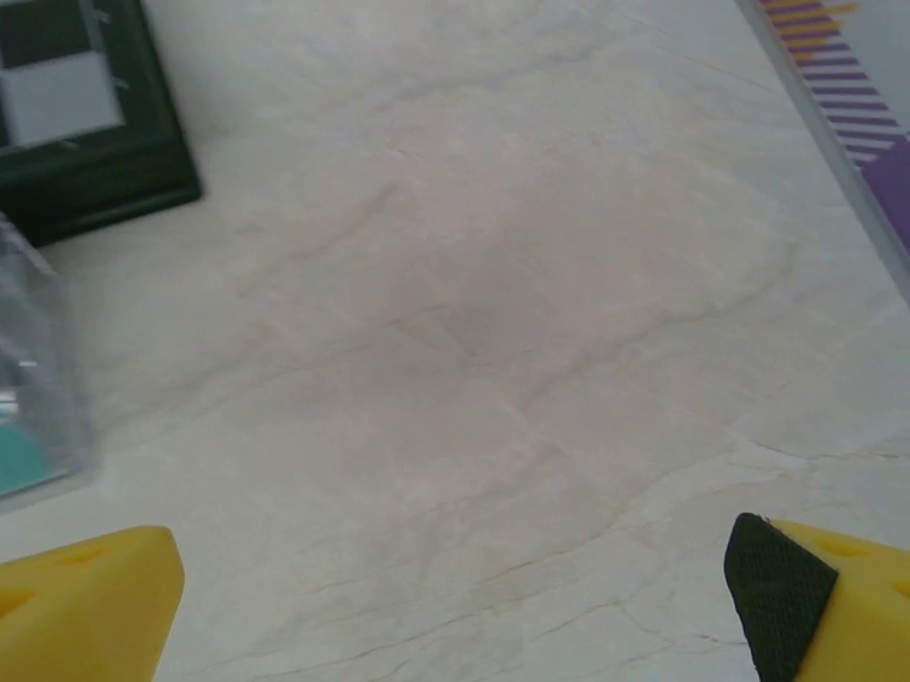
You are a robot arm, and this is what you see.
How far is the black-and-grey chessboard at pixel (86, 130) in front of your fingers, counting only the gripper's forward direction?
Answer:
17.5 cm
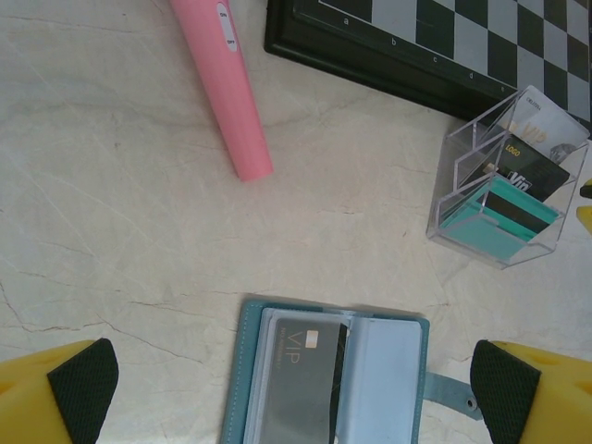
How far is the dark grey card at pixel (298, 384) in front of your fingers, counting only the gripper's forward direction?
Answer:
9.4 cm
